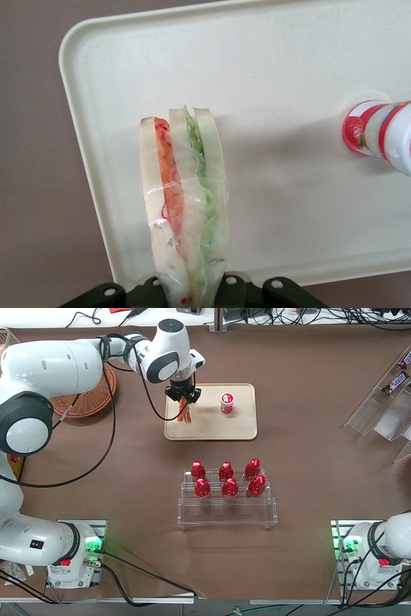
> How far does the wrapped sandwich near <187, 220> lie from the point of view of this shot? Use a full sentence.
In this image, the depth of the wrapped sandwich near <187, 220> is roughly 114 mm.
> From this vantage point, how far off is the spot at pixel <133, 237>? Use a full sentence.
The spot at pixel <133, 237> appears at a camera distance of 257 mm.
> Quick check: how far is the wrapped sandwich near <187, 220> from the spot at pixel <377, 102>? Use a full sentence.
The actual distance between the wrapped sandwich near <187, 220> and the spot at pixel <377, 102> is close to 204 mm.
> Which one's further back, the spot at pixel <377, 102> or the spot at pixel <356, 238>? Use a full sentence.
Given the spot at pixel <377, 102> and the spot at pixel <356, 238>, the farther one from the lens is the spot at pixel <356, 238>.
